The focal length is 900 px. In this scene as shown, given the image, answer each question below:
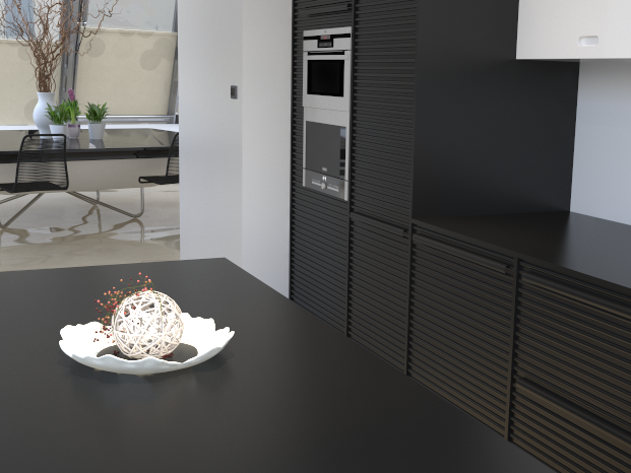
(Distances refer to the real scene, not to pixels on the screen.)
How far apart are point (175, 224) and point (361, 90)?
478cm

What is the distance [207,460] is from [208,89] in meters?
4.28

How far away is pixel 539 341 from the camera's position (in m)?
2.94

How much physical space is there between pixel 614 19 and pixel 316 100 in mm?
1753

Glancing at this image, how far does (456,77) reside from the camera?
12.1 ft

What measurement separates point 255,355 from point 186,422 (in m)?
0.37

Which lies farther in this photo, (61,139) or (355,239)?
(61,139)

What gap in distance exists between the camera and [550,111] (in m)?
3.88

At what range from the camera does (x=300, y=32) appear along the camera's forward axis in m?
4.77

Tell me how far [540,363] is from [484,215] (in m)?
1.02

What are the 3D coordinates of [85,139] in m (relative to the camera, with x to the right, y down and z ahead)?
(-2.18, -0.93, 8.79)

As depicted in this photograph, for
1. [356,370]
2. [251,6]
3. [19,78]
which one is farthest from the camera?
[19,78]

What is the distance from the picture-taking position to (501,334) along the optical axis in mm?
3141

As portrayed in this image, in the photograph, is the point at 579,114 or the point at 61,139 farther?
the point at 61,139

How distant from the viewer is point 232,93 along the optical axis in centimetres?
497

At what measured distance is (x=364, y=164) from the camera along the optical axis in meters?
4.12

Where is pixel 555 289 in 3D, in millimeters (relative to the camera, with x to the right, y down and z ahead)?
(760, 169, 2810)

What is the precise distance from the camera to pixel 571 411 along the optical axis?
2.76 m

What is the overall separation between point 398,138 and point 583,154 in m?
0.84

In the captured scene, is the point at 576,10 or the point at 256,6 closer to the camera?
the point at 576,10

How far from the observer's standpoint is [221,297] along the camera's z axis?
235 cm

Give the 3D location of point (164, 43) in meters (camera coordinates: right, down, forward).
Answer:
(-1.94, -2.50, 11.83)

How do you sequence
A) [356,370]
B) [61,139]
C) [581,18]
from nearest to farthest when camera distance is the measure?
[356,370]
[581,18]
[61,139]
